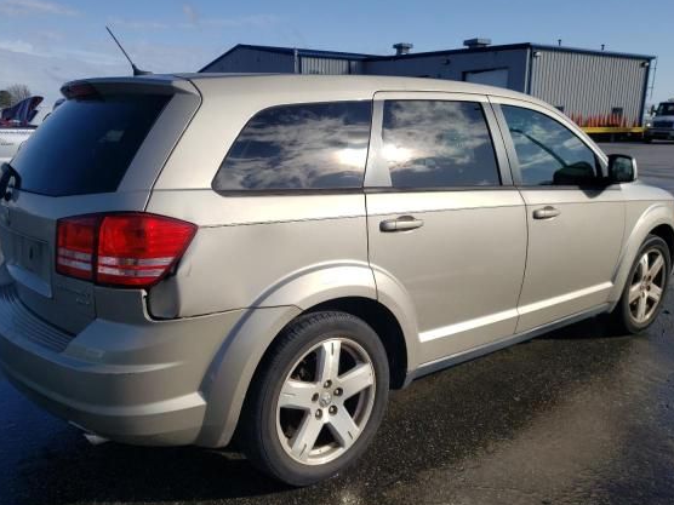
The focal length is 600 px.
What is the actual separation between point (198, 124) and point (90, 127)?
1.90ft

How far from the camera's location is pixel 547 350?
4.41 metres

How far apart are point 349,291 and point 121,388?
3.26 feet

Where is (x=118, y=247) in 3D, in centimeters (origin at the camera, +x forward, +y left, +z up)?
(213, 78, 2)

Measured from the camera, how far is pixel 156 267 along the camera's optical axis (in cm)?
214

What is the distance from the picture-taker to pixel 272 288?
236 cm

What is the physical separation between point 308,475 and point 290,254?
99 centimetres

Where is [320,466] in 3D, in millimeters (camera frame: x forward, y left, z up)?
(2659, 73, -953)

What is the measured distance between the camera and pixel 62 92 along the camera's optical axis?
115 inches

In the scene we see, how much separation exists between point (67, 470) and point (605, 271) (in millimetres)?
3489

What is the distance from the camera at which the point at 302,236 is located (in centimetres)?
245

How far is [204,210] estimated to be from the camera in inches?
87.6

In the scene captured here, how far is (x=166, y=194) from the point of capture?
2188mm

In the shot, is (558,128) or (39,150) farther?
(558,128)

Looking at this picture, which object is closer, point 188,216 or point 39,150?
point 188,216

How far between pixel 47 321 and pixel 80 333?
0.29 meters

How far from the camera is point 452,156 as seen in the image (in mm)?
3207

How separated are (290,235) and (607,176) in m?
2.58

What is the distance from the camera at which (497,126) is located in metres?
3.47

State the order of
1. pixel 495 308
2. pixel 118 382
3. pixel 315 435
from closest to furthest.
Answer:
1. pixel 118 382
2. pixel 315 435
3. pixel 495 308

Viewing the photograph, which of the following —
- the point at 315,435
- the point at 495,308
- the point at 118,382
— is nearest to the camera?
the point at 118,382

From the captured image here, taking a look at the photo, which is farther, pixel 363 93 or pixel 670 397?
pixel 670 397

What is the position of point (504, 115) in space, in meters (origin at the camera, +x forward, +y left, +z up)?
(3.54, -0.97, 0.79)
